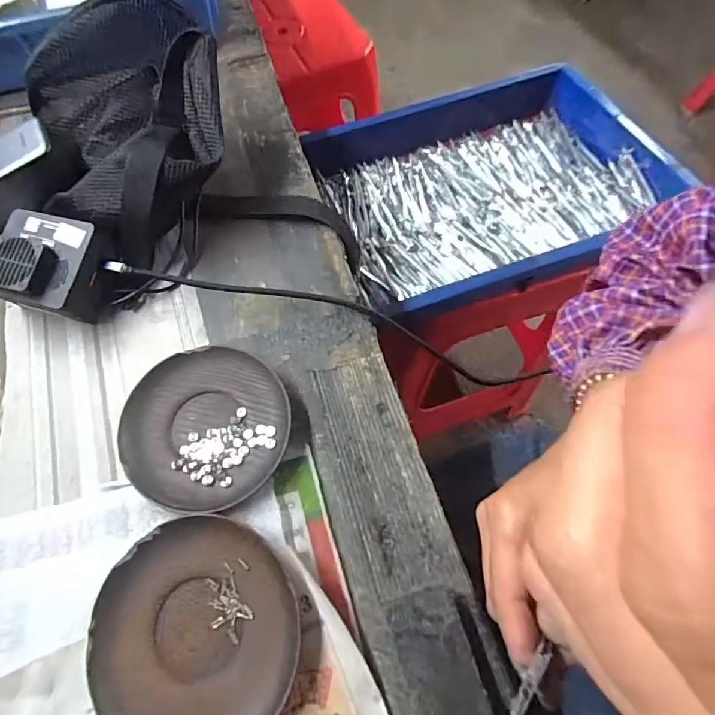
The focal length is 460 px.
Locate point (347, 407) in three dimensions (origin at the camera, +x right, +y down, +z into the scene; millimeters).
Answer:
(-10, 35, 345)

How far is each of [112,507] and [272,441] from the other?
11.6 centimetres

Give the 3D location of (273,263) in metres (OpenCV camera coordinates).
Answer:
(-0.075, -0.083, 0.392)

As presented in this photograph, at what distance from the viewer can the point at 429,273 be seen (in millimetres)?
543

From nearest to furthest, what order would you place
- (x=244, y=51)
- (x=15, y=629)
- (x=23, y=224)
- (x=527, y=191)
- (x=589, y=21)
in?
(x=15, y=629), (x=23, y=224), (x=244, y=51), (x=527, y=191), (x=589, y=21)

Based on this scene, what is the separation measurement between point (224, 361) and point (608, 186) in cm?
53.6

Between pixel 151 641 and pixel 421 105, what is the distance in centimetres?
62.9

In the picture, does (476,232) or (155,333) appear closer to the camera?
(155,333)

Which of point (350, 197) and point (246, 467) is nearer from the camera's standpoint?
point (246, 467)

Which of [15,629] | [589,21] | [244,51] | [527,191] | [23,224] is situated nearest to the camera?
[15,629]

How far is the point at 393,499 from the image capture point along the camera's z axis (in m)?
0.32

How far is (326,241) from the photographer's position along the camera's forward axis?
40.3 cm

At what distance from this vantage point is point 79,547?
29.0cm

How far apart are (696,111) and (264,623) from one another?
1.71 meters

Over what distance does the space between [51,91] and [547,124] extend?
623 mm

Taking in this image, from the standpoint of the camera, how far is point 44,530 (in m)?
0.29

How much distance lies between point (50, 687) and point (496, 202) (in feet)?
2.01

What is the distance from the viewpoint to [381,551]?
1.018 ft

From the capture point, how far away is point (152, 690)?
0.848 feet

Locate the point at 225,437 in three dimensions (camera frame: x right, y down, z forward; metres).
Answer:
(-0.094, 0.055, 0.320)

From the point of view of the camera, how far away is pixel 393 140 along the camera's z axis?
2.050 ft

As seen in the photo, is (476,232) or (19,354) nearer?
(19,354)

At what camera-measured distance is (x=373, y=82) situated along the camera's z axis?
82.2 centimetres
